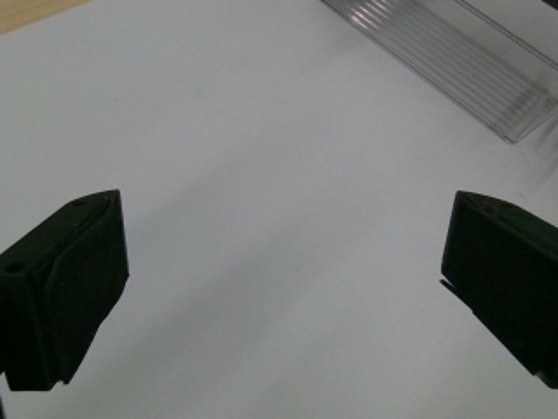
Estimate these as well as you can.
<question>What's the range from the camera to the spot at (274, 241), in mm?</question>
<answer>~259 mm.</answer>
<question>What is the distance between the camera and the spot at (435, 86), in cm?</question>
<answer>~36.2 cm.</answer>
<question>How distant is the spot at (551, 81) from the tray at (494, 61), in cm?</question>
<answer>~5.5 cm.</answer>
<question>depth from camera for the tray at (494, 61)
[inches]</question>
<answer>~15.4 in.</answer>
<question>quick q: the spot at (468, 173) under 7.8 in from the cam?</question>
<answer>No.</answer>
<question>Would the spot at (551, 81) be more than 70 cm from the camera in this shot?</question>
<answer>No.</answer>
